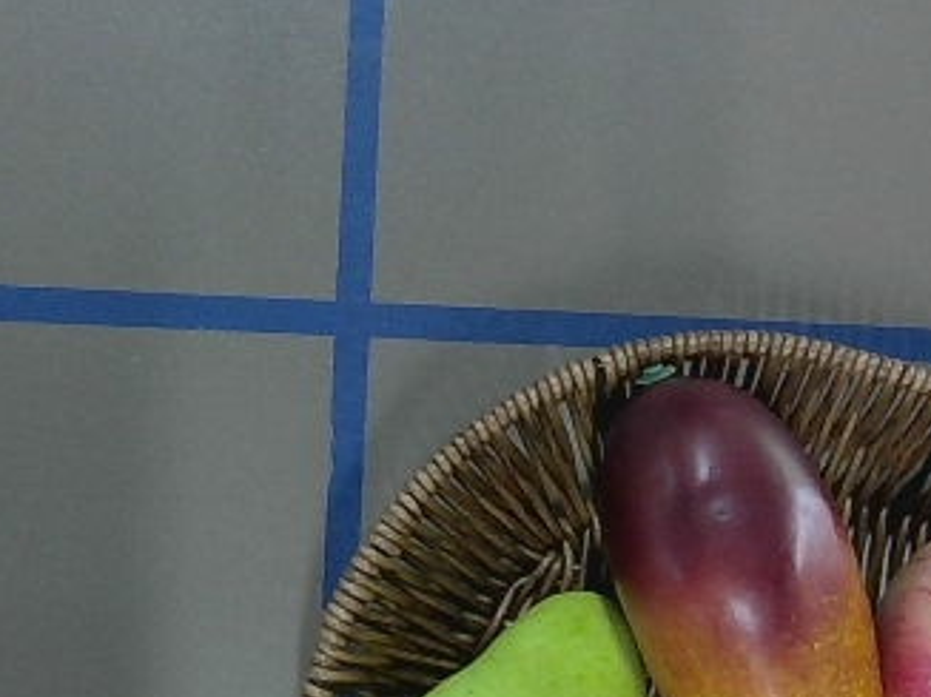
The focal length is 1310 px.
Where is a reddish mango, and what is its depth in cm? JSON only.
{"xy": [727, 544], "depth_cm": 30.9}
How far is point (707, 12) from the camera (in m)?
0.388
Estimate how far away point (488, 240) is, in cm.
38.1
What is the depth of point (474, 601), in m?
0.366
